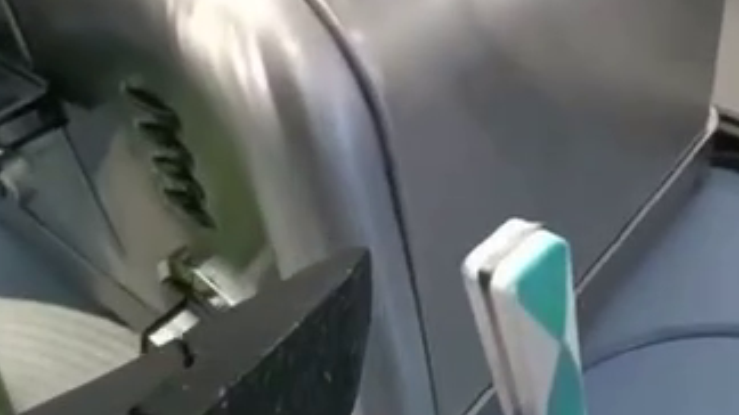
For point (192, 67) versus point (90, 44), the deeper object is point (90, 44).
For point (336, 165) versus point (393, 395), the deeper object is point (393, 395).
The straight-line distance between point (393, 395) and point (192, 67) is 10.0 centimetres.
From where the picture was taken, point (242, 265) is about 20.0 centimetres away.
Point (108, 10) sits 17.7 centimetres from the camera.
